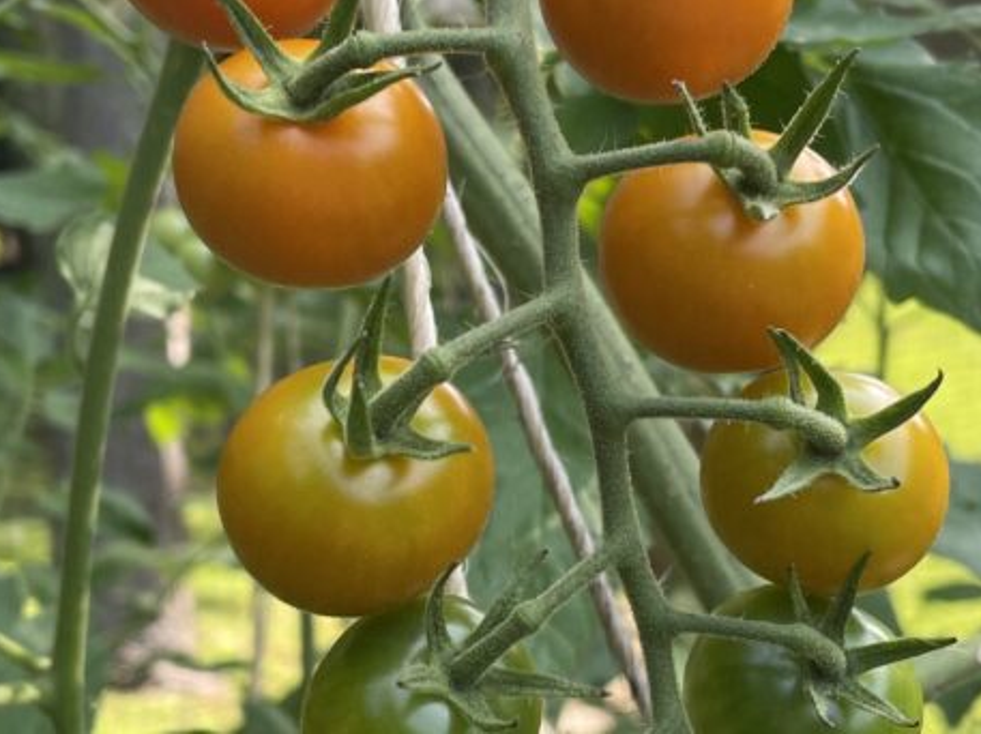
what is distance of the tomato at (x=350, y=498) to the camera
Tell me briefly.
=> Roughly 30.8 cm.
What does the tomato at (x=350, y=498) measure across? Tell me briefly.
=> It measures about 3.2 cm.
